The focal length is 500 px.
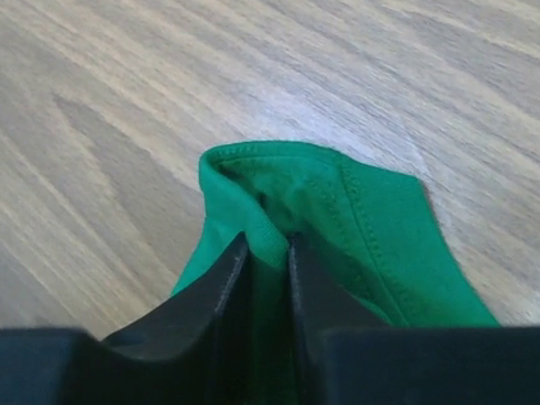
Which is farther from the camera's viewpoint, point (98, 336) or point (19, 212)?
point (19, 212)

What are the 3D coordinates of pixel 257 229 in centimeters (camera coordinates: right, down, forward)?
(-0.3, 0.7, 14.2)

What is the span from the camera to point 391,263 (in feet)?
0.459

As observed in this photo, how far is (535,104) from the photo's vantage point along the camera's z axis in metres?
0.132

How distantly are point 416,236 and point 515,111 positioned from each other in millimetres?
44

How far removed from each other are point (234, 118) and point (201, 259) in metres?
0.048

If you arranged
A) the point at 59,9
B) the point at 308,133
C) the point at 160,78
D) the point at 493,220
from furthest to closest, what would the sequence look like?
the point at 59,9 → the point at 160,78 → the point at 308,133 → the point at 493,220

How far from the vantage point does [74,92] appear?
0.200m

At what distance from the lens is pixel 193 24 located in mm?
179

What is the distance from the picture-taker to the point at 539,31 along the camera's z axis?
13.3cm

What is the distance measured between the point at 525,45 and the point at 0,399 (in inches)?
5.74

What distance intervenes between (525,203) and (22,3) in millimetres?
214

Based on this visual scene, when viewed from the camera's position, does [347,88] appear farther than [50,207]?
No

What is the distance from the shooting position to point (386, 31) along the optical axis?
150 millimetres

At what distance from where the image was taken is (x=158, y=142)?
0.181 metres

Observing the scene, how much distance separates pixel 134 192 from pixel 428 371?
164 millimetres

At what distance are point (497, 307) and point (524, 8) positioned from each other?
0.083 meters

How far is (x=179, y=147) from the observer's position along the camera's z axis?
178 millimetres

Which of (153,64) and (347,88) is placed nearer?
(347,88)

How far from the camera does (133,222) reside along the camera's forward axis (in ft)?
0.602

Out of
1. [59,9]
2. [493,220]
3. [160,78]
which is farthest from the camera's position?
[59,9]

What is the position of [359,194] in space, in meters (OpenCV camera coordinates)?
(0.026, -0.002, 0.144)

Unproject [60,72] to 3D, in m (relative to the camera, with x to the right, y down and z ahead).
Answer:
(-0.085, -0.053, 0.204)
